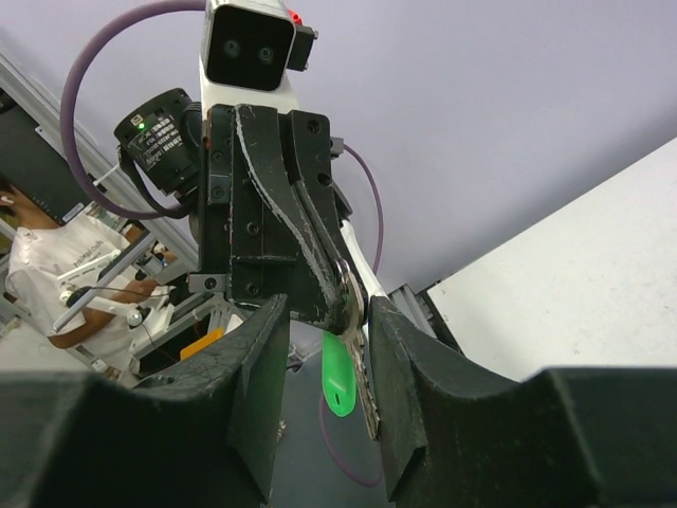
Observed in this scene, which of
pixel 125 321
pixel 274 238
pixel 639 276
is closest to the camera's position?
pixel 274 238

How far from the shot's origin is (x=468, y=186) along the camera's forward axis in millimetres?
812

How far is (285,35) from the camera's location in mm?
217

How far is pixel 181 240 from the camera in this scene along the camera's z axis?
755 mm

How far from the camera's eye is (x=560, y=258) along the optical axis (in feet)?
2.361

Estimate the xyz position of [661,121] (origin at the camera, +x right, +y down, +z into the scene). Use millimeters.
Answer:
(623, -252, 789)

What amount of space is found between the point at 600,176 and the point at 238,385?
0.955 metres

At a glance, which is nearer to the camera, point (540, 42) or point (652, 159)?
point (540, 42)

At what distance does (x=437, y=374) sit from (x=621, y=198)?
0.827 m

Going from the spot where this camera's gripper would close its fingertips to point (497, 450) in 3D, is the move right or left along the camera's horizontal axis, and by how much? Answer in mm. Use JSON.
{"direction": "right", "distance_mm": 20}

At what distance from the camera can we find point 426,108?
72.7cm

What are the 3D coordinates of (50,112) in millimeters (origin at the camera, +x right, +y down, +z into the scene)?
(-438, -214, 630)

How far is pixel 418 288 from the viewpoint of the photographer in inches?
36.20

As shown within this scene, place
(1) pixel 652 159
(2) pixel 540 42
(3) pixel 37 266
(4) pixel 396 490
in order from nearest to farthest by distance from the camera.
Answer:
(4) pixel 396 490
(2) pixel 540 42
(1) pixel 652 159
(3) pixel 37 266

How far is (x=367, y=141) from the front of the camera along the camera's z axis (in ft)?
2.442

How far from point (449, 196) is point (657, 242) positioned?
0.343 m

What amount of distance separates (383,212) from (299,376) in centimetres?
38.6

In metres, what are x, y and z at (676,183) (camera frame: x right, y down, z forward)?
(0.570, -0.116, 0.690)

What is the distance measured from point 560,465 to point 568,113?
879 mm

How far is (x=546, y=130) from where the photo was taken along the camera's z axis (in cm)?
77.3

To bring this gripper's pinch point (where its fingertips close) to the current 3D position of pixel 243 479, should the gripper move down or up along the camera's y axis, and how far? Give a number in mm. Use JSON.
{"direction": "down", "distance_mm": 22}

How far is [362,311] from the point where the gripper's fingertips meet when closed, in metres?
0.012

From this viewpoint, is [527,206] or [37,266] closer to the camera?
[527,206]

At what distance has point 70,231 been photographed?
146.8 cm

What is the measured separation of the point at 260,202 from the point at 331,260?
62 millimetres

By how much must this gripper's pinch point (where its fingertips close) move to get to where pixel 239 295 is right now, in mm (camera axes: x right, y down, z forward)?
(-44, 2, 54)

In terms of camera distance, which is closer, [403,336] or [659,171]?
[403,336]
